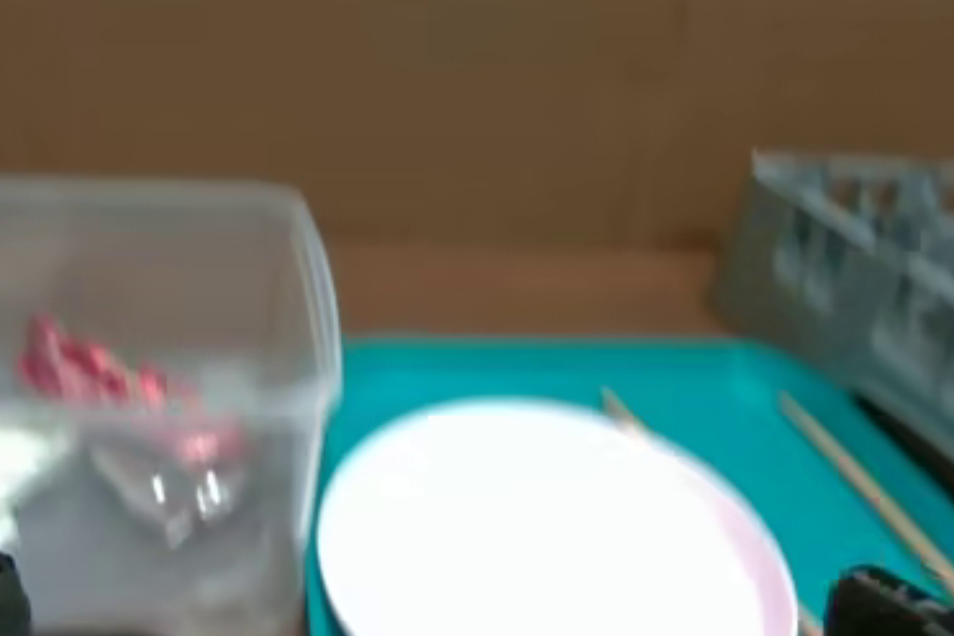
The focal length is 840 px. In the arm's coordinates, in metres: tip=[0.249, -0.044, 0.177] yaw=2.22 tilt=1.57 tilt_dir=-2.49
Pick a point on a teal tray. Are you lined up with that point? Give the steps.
Teal tray: at (698, 388)
Spot straight below the gripper: below the image
Offset right in the image: about 0.177 m
Offset up in the image: about 0.344 m
Image right, in the arm's axes = (cos(yaw), sin(yaw)) = (cos(2.22), sin(2.22)) = (-0.605, 0.797)
Image up, in the arm's axes = (-sin(yaw), cos(yaw)) = (-0.797, -0.605)
Move = offset right * image right + offset up * image up = 0.177 * (-0.605, 0.797) + 0.344 * (-0.797, -0.605) = (-0.381, -0.067) m
Target = tip + move = (0.249, -0.044) + (-0.381, -0.067) = (-0.132, -0.111) m
Distance to move = sqrt((-0.381)^2 + (-0.067)^2) = 0.387 m
Lined up (within 0.02 m)? 0.387 >= 0.02, so no
